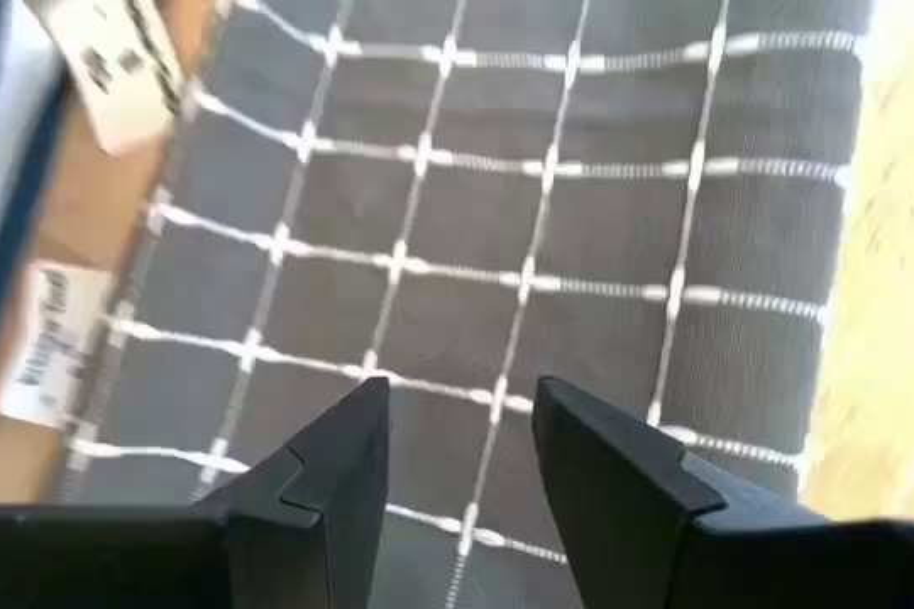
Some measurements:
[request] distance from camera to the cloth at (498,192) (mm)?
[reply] 159mm
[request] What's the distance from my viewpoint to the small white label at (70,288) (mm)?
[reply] 174mm
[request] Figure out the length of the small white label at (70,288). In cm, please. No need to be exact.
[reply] 5cm
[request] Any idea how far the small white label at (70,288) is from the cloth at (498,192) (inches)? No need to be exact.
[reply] 5in
